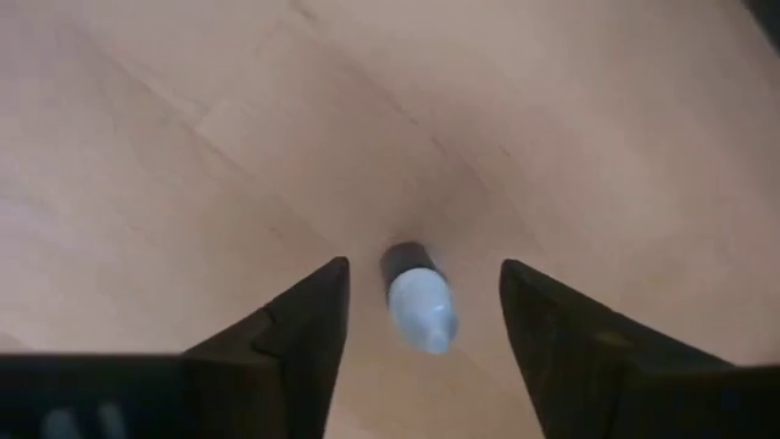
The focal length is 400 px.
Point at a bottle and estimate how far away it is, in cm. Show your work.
Pixel: (418, 287)
Endpoints: (388, 306), (450, 291)
Size in the image = √((450 − 388)² + (306 − 291)²) = 64 px
Physical size ≈ 1.7 cm
Distance = focal length × physical size ÷ size in the image = 400 × 1.7 ÷ 64 = 10.6 cm
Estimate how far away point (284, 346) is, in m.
0.064
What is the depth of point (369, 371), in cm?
14.1
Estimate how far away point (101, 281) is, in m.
0.126
